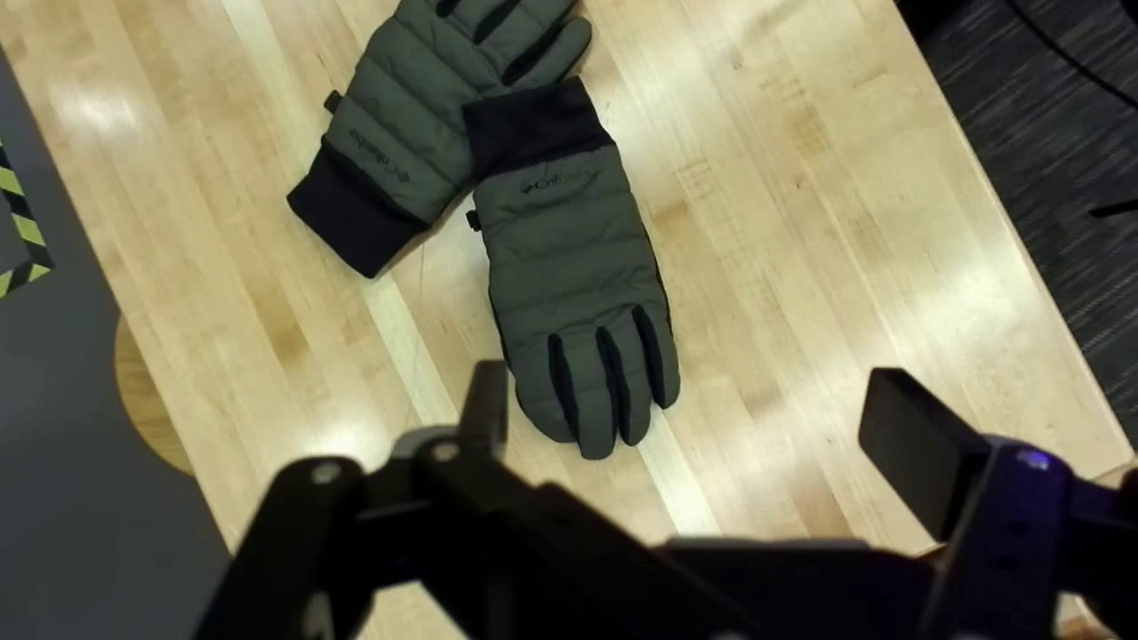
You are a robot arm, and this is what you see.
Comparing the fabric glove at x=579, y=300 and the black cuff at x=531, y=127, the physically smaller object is the black cuff.
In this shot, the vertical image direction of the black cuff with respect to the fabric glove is up.
